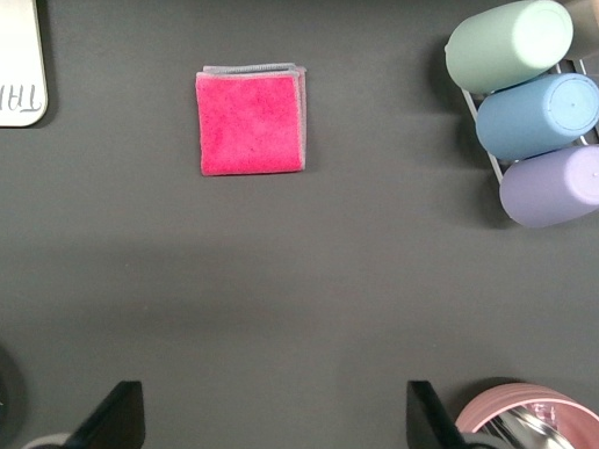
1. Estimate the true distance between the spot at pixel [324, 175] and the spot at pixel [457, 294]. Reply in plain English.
The direct distance between the spot at pixel [324, 175] and the spot at pixel [457, 294] works out to 23.1 cm.
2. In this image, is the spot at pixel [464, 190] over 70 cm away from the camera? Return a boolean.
False
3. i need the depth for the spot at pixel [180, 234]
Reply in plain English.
The distance between the lens and the spot at pixel [180, 234] is 56.1 cm.
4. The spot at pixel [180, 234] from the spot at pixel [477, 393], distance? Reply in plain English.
The Euclidean distance from the spot at pixel [180, 234] to the spot at pixel [477, 393] measures 45.0 cm.
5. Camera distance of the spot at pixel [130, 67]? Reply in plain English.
The range from the camera to the spot at pixel [130, 67] is 52.1 cm.
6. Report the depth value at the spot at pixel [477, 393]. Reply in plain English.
The spot at pixel [477, 393] appears at a camera distance of 60.3 cm.
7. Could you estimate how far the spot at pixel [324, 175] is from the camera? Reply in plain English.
Along the camera's viewing axis, the spot at pixel [324, 175] is 54.5 cm out.
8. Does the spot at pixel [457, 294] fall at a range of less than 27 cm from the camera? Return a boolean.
False
